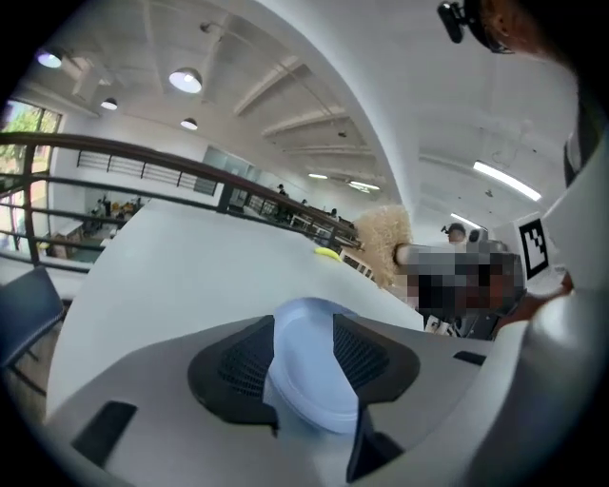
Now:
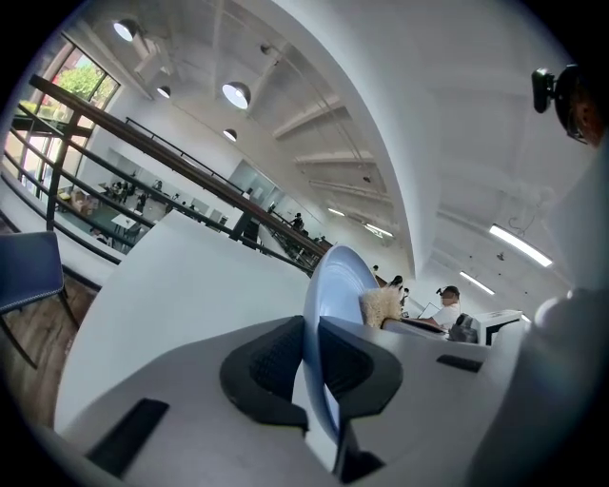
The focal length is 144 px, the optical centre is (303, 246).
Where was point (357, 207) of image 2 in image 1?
[338, 167]
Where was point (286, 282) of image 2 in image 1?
[285, 243]
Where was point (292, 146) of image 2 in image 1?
[257, 119]
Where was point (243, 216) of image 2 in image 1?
[224, 190]
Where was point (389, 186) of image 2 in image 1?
[367, 135]
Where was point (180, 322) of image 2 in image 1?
[182, 288]
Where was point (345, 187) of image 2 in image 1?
[322, 149]
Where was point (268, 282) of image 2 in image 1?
[267, 243]
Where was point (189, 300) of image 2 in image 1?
[188, 267]
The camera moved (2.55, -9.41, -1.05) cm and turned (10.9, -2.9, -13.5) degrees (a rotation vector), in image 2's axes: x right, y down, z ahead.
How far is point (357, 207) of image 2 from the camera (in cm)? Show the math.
Same point in image 1: (338, 167)
Lens distortion: too large to triangulate
Depth ≈ 609.0 cm
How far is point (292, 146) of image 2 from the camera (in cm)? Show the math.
Same point in image 1: (257, 119)
Lens distortion: too large to triangulate
Depth ≈ 535.9 cm
